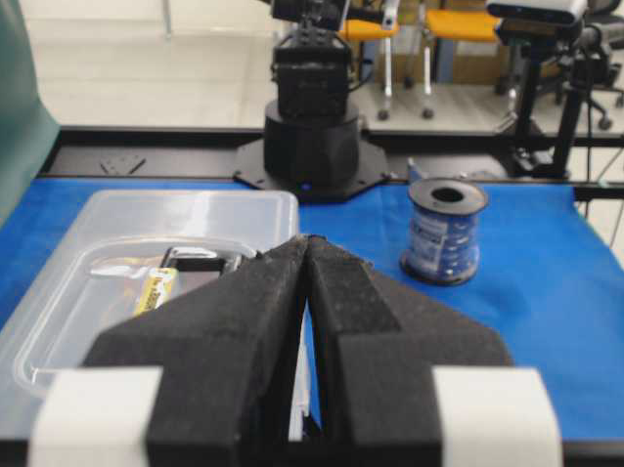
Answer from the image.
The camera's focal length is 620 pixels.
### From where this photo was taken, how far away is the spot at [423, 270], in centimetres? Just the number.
57.2

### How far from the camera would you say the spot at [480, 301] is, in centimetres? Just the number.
12.8

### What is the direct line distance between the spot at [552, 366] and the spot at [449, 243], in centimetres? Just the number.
46.0

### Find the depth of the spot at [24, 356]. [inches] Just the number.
3.5

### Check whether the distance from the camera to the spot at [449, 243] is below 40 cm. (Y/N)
N

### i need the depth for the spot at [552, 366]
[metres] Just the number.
0.097

